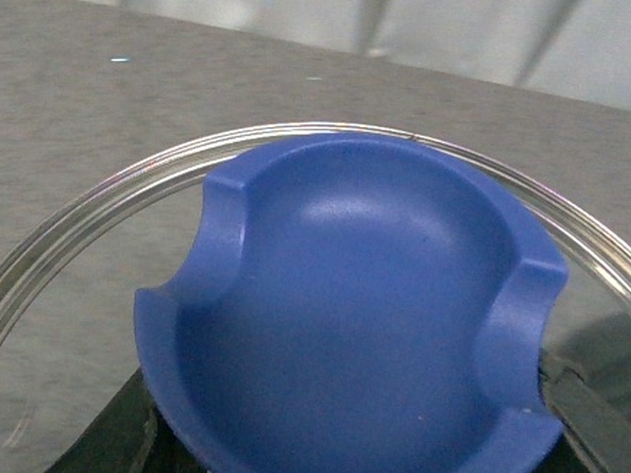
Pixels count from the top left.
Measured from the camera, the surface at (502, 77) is 459 mm away.
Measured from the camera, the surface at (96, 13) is 425 mm away.
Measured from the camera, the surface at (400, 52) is 443 mm away.
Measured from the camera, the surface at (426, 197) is 94 mm away.
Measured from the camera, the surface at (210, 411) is 75 mm away.
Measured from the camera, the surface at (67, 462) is 64 mm away.
